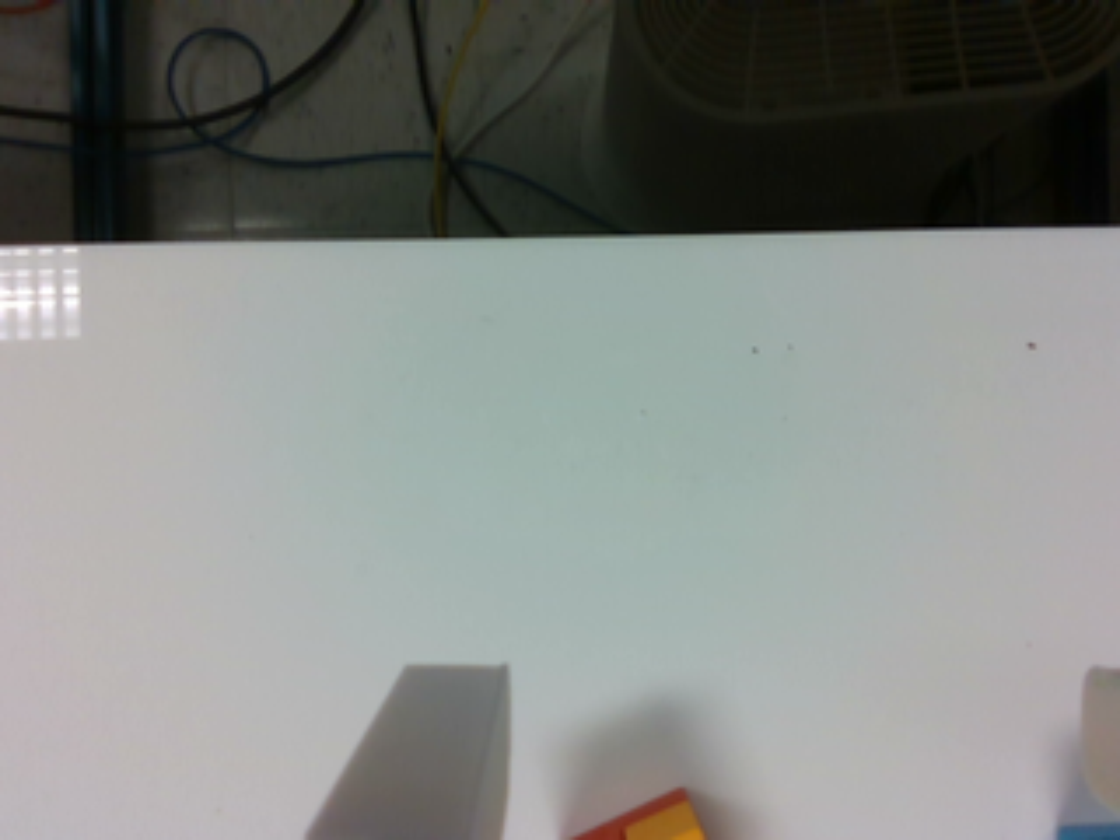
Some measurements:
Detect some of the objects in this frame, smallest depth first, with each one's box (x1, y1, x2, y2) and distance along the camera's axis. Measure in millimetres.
1. black cable: [410, 0, 508, 238], 1211 mm
2. black cable: [0, 0, 368, 133], 1213 mm

